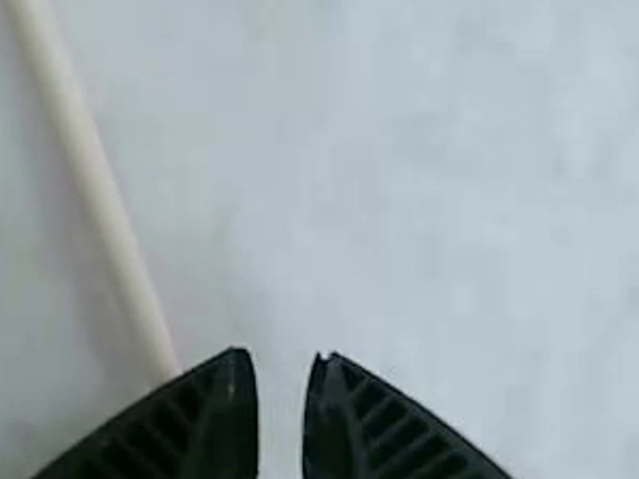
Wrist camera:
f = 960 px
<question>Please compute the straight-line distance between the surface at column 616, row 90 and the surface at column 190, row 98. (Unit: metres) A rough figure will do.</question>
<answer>Around 0.08 m</answer>
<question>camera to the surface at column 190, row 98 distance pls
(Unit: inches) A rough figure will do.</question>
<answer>Around 6 in</answer>
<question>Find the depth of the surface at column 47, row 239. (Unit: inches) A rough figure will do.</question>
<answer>Around 6 in</answer>
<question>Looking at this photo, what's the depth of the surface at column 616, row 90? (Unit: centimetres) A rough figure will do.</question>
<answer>Around 18 cm</answer>
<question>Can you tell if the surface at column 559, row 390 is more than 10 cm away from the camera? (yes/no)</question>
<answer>Yes</answer>
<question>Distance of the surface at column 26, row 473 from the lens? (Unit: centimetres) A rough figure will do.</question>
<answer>Around 15 cm</answer>
